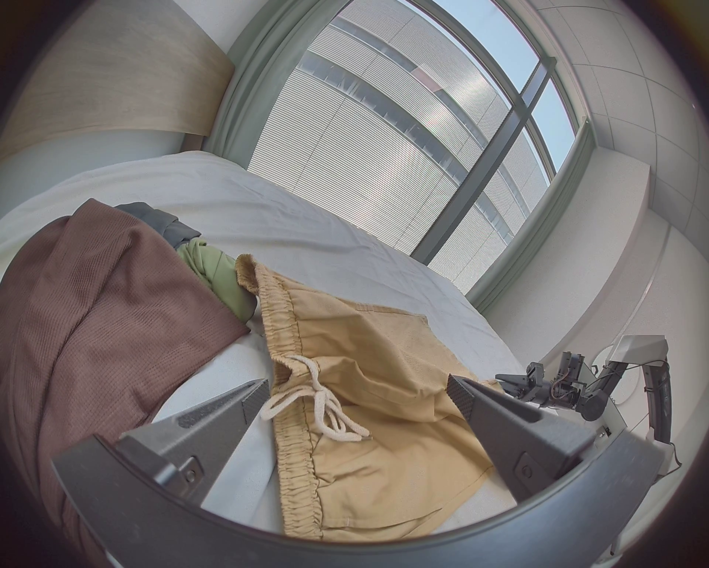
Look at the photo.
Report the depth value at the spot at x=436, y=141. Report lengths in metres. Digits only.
1.044
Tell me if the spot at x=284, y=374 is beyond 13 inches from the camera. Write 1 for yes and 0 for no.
0
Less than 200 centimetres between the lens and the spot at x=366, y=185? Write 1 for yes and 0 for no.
1
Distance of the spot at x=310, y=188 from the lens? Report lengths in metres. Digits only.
1.042
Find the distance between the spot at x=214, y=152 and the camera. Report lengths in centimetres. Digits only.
70.7
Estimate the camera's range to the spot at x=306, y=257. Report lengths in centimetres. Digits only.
42.3
